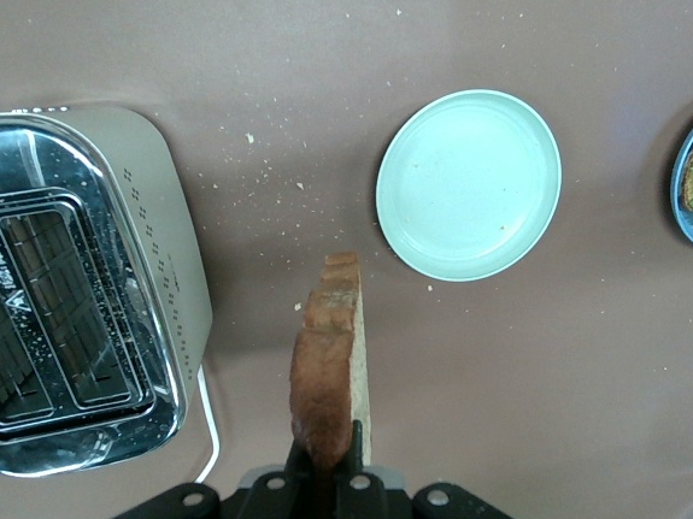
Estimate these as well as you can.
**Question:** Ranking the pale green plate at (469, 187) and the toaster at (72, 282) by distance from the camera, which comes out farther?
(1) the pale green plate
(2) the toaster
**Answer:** 1

